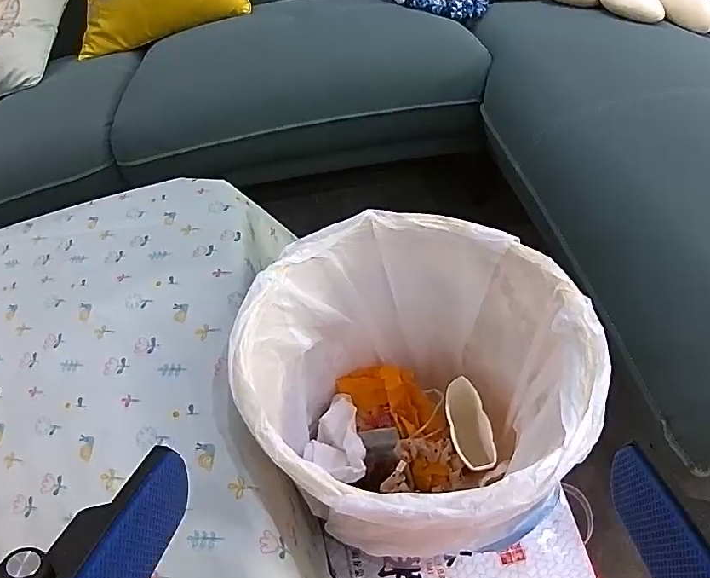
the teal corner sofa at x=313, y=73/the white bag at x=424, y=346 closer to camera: the white bag
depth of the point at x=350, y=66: 87 cm
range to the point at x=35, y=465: 32 cm
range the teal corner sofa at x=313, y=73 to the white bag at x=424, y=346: 58 cm
